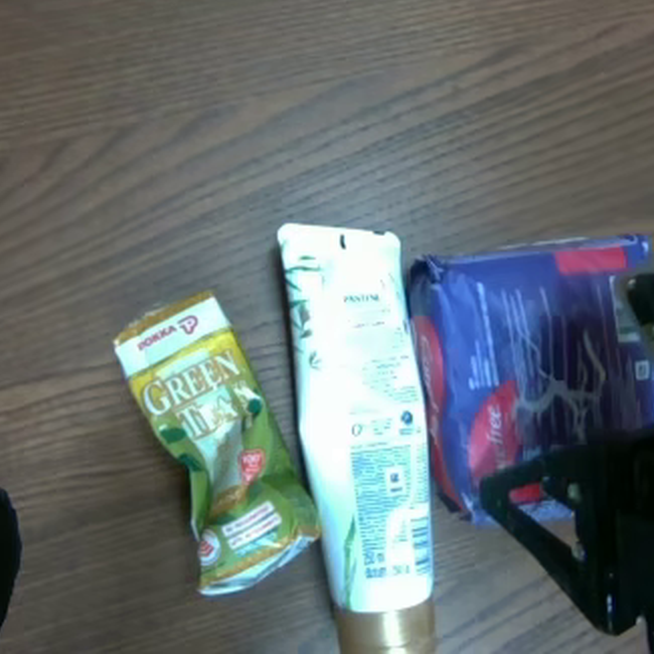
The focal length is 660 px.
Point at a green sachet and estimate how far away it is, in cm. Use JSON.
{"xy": [216, 441], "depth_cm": 29.6}
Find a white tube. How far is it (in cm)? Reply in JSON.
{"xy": [357, 413], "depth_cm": 31.6}
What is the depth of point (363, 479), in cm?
30.9
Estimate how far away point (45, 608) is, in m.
0.319
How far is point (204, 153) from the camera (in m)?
0.361
